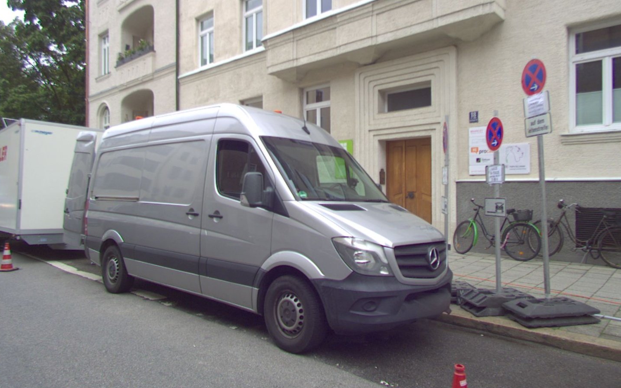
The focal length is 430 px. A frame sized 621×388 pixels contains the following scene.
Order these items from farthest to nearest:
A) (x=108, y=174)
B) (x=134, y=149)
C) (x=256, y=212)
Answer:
1. (x=108, y=174)
2. (x=134, y=149)
3. (x=256, y=212)

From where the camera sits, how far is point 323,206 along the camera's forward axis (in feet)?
13.0

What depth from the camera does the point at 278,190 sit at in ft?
13.5

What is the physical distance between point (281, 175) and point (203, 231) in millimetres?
1215

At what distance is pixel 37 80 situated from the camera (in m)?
37.8

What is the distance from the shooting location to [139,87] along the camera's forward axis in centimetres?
1992

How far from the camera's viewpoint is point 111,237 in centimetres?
633

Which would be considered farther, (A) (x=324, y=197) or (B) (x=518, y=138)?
(B) (x=518, y=138)

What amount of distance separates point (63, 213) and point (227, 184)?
460 cm

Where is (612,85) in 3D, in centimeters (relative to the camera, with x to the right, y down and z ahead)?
(546, -192, 781)

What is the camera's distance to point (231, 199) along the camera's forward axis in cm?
458

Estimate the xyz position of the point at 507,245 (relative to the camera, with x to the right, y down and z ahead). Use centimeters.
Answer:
(384, 97, 852)

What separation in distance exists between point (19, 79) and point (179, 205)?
42251mm

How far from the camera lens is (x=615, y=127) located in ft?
24.8

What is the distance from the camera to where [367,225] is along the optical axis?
376 centimetres

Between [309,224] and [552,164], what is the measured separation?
21.2 feet

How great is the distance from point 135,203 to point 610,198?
25.9 feet

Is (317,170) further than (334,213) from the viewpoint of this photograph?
Yes

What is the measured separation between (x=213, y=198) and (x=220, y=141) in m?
0.65

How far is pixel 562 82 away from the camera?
816 cm

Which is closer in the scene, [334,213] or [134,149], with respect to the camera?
[334,213]

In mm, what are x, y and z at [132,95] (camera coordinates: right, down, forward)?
(-8735, -4670, 20761)

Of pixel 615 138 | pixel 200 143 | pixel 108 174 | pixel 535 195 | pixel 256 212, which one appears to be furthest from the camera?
pixel 535 195
